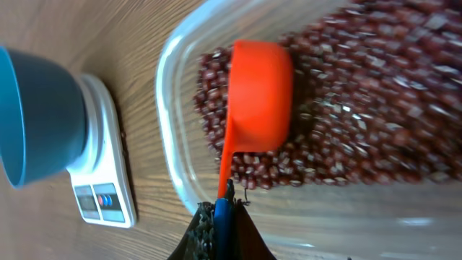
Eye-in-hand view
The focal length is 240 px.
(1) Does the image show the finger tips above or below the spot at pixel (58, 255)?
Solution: above
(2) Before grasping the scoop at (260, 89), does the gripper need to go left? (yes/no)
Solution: no
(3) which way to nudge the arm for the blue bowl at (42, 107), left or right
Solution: left
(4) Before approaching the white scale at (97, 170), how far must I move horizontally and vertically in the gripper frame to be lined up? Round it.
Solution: left: 18 cm; down: 11 cm
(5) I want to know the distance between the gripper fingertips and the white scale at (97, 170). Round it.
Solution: approximately 29 cm
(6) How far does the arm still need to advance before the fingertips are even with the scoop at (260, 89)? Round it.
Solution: approximately 4 cm
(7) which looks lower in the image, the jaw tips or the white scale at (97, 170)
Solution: the jaw tips
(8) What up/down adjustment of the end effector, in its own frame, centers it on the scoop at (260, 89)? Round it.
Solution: up: 4 cm
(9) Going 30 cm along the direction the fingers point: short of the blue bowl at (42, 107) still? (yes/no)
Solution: no
